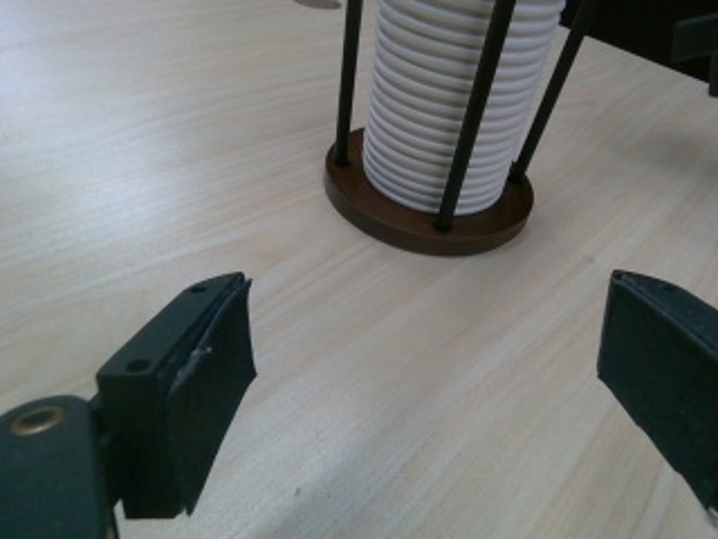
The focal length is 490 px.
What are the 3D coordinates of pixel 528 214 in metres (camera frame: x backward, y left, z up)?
(-0.234, -0.083, 0.027)

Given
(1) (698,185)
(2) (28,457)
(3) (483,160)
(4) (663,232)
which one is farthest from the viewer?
(1) (698,185)

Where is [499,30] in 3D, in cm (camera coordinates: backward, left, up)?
(-15.6, -4.6, 7.8)

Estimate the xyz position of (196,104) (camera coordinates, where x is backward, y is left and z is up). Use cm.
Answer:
(-29.0, 9.5, 9.7)

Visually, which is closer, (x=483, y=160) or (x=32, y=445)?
(x=32, y=445)

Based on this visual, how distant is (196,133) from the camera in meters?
0.266

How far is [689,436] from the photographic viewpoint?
7.1cm

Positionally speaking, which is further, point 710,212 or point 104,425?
point 710,212

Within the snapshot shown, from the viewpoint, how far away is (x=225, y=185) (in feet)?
0.771

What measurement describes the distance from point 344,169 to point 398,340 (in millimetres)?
98

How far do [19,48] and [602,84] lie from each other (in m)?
0.447

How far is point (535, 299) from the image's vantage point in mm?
207

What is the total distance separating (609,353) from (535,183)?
0.672 feet

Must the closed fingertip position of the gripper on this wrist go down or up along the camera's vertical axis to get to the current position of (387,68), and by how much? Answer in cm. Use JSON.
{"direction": "up", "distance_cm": 8.8}

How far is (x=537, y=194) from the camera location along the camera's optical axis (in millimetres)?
272

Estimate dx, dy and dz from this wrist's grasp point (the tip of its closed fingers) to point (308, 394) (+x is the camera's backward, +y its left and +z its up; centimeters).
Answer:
(-4.6, 3.1, -3.3)

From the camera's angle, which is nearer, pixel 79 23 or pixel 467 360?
pixel 467 360

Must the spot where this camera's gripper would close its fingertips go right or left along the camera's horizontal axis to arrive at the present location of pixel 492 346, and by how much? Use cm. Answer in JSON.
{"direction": "right", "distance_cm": 3.7}

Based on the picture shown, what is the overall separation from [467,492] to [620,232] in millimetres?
180

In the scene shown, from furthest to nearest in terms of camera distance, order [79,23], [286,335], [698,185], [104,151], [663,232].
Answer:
[79,23]
[698,185]
[663,232]
[104,151]
[286,335]

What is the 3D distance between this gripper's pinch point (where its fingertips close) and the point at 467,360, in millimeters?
75

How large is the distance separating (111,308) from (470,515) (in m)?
0.136

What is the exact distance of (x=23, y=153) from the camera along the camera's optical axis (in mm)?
230

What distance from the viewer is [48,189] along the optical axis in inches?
8.45

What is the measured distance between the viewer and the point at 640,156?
330 millimetres

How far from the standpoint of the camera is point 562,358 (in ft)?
0.607
